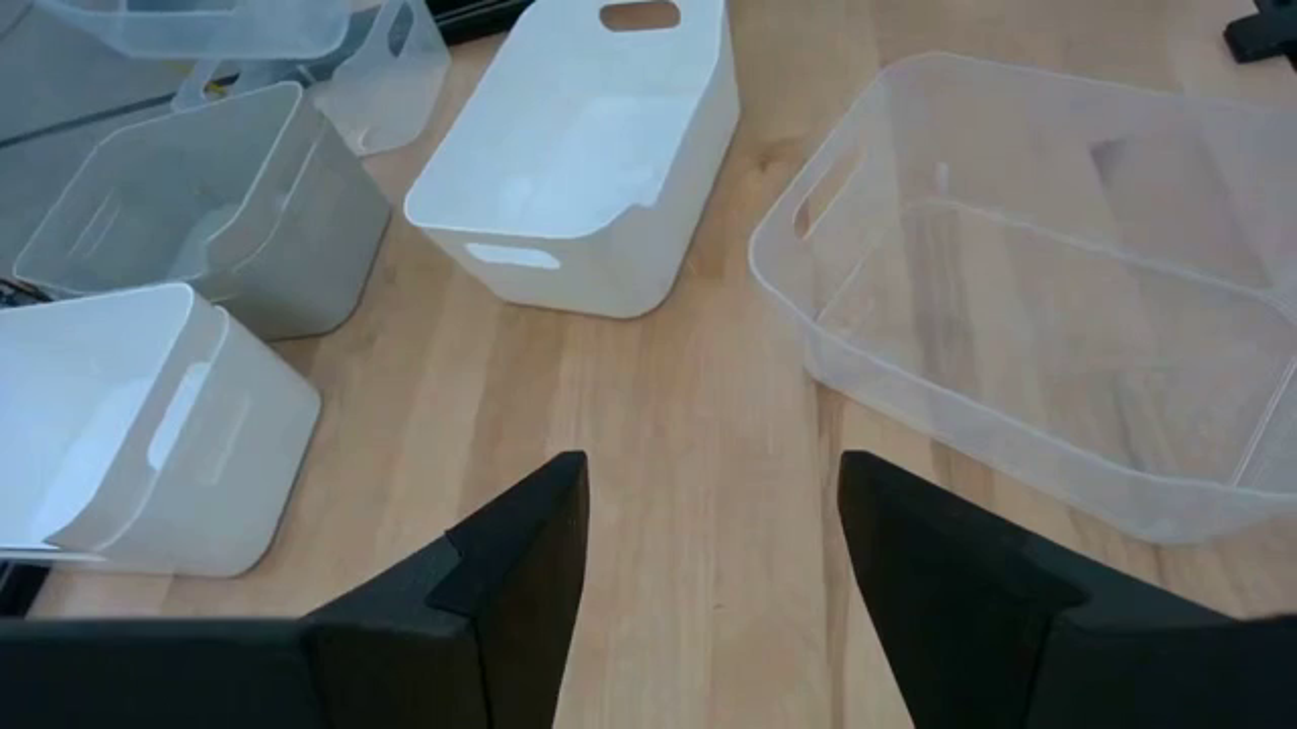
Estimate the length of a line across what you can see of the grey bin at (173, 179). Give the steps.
True span ≈ 21.9 cm
Edges: (79, 171), (381, 231)
Span in pixels = √((381 − 79)² + (231 − 171)²) = 308 px
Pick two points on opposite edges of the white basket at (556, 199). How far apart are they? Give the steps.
True span ≈ 15.3 cm
Edges: (474, 94), (709, 188)
Span in pixels = √((709 − 474)² + (188 − 94)²) = 253 px
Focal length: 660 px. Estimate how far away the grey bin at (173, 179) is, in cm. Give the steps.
Distance from the camera = focal length × true span / span in pixels = 660 × 21.9 / 308 = 46.9 cm
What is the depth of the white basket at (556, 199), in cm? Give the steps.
Distance from the camera = focal length × true span / span in pixels = 660 × 15.3 / 253 = 39.9 cm
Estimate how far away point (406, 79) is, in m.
0.525
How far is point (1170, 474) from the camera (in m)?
0.252
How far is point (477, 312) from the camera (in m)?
0.417
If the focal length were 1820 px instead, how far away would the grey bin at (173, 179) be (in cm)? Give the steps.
Distance from the camera = focal length × true span / span in pixels = 1820 × 21.9 / 308 = 129.4 cm
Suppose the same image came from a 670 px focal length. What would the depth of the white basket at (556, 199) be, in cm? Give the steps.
Distance from the camera = focal length × true span / span in pixels = 670 × 15.3 / 253 = 40.5 cm
